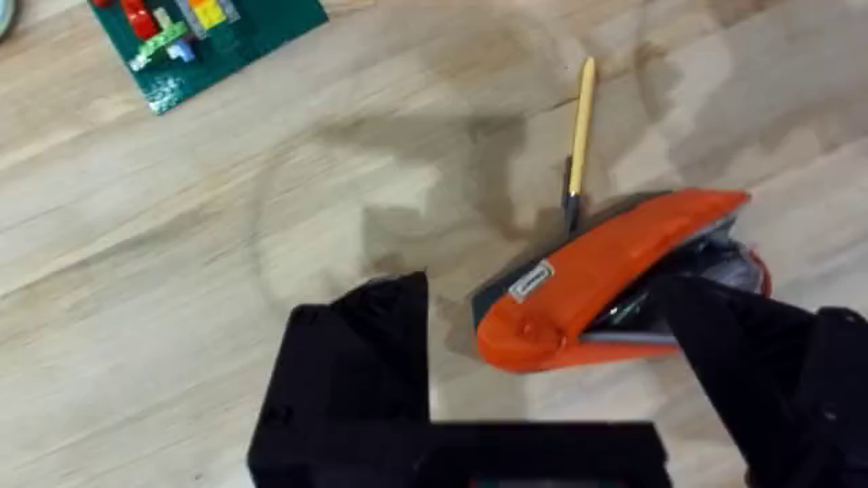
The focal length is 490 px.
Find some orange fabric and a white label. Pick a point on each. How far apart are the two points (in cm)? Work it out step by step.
Orange fabric: at (529, 331), depth ≈ 35.4 cm
White label: at (540, 273), depth ≈ 39.0 cm
Gap in the image plane ≈ 4.3 cm
Depth gap = 39.0 - 35.4 = 3.6 cm
Total distance = sqrt(gap in the image plane^2 + depth gap^2) = sqrt(4.3^2 + 3.6^2) = 5.6 cm
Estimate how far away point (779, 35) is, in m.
0.43
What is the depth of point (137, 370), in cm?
42.4
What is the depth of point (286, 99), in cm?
41.0
